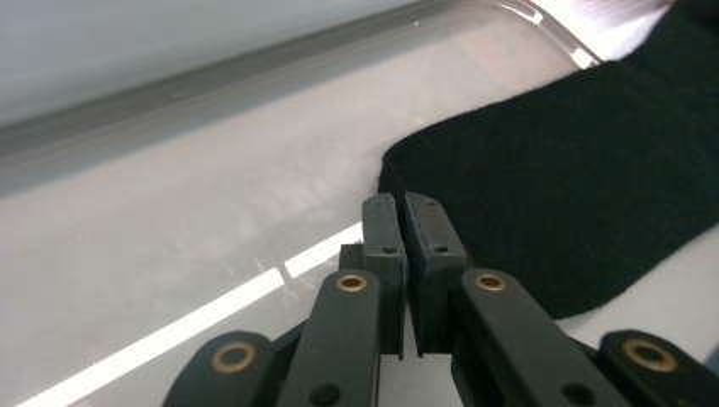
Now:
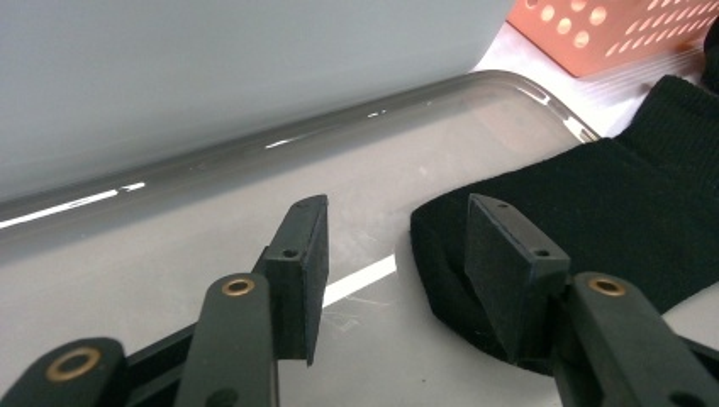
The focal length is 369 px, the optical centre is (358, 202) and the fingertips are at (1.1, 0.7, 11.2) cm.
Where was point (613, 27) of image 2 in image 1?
out of view
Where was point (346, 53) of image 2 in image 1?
out of view
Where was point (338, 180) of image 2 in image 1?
[294, 124]
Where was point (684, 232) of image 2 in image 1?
[695, 163]
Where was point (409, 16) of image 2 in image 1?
out of view
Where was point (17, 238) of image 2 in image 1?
out of view
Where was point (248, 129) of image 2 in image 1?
[192, 63]
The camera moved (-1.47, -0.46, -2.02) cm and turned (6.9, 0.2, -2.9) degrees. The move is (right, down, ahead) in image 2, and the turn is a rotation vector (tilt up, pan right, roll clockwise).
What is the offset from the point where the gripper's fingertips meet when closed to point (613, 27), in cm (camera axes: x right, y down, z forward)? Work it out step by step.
Match in image 1: out of view, so can't triangulate
Depth by eye ≈ 21.3 cm
Right of the camera ≈ 14.9 cm
Down from the camera ≈ -10.2 cm
From the fingertips = (right, down, depth) − fingertips = (14.9, -10.2, 21.3) − (1.1, 0.7, 11.2) = (13.8, -10.9, 10.1) cm
Between the fingers? no
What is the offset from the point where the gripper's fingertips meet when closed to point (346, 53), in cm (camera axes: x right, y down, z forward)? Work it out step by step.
Match in image 1: out of view, so can't triangulate
Depth by eye ≈ 14.9 cm
Right of the camera = (x − centre x) × depth / focal length = (346 − 358) × 14.9 / 369 = -0.5 cm
Down from the camera = (y − centre y) × depth / focal length = (53 − 202) × 14.9 / 369 = -6.0 cm
From the fingertips = (right, down, depth) − fingertips = (-0.5, -6.0, 14.9) − (1.1, 0.7, 11.2) = (-1.6, -6.7, 3.7) cm
Between the fingers? no
